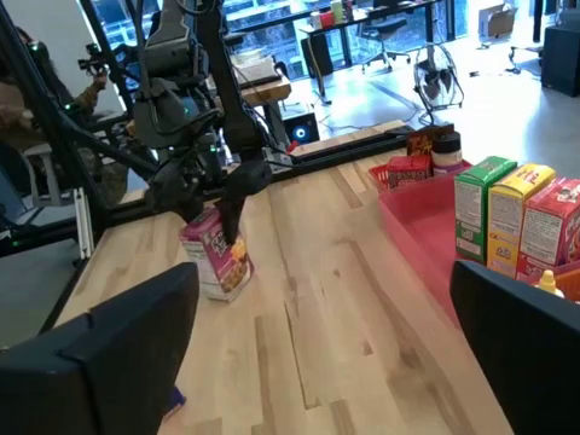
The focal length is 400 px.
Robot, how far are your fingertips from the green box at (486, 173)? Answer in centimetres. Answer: 43.1 centimeters.
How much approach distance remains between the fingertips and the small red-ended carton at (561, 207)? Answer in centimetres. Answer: 27.3 centimeters.
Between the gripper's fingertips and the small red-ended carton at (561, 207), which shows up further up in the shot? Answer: The small red-ended carton at (561, 207).
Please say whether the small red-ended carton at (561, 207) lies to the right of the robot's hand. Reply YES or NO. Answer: YES.
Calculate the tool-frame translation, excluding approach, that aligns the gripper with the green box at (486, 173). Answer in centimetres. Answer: 21.8 centimeters right, 6.4 centimeters down.
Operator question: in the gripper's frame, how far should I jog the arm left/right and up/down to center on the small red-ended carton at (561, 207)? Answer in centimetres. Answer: 25.3 centimeters right, 7.4 centimeters down.
